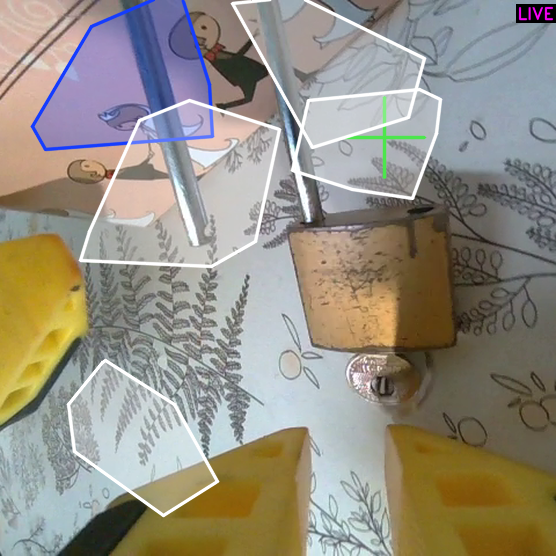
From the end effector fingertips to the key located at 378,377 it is 0.016 meters.
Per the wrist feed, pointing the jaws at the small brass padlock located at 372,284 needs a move up.
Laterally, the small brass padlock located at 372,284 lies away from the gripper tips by 0.004 meters right.
